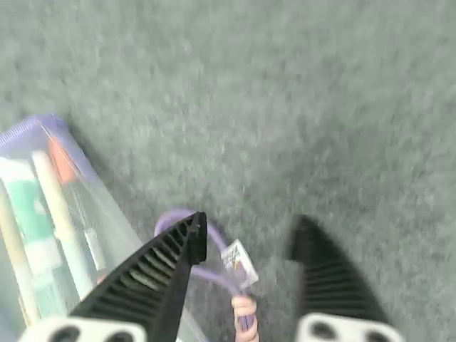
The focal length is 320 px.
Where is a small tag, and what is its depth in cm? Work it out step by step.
Pixel: (236, 260)
Edges: (228, 246), (250, 285)
Span in pixels = sqrt((250 - 228)^2 + (285 - 246)^2) = 45 px
Real span ≈ 3.1 cm
Distance = focal length * real span / span in pixels = 320 * 3.1 / 45 = 22.0 cm
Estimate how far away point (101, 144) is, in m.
0.254
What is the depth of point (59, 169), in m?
0.249
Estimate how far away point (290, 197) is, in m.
0.246
